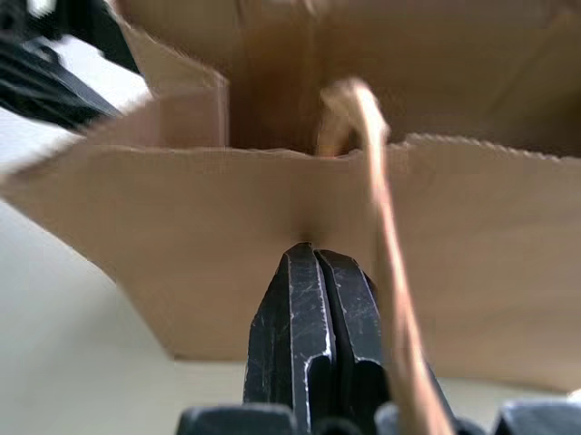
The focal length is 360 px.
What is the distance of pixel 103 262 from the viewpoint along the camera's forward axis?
4.18 inches

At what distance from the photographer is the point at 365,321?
6.2cm

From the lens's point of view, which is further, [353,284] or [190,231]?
[190,231]

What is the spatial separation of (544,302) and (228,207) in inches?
4.08

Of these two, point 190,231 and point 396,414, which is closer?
point 396,414

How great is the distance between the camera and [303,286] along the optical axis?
2.72 inches

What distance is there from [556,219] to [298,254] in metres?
0.065

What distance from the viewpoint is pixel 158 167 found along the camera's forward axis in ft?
0.260

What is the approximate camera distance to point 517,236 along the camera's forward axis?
0.303 ft

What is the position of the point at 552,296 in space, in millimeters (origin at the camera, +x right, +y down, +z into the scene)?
(83, 24, 111)

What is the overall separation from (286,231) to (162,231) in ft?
0.107

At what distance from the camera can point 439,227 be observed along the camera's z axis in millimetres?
89

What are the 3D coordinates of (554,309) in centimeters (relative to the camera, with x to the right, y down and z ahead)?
(8.8, 2.9, 11.6)

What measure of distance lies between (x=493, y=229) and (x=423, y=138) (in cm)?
3.6

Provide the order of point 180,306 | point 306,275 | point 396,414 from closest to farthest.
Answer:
point 396,414
point 306,275
point 180,306

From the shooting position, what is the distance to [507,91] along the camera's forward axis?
14.5 cm

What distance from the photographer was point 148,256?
0.333 ft

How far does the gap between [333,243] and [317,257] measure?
13mm

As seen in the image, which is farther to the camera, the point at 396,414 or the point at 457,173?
the point at 457,173

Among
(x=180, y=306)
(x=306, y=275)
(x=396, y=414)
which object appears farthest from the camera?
(x=180, y=306)

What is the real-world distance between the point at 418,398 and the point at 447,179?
47 millimetres

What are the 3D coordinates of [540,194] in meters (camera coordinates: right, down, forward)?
(0.059, -0.006, 0.082)

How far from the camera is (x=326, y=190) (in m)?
0.084
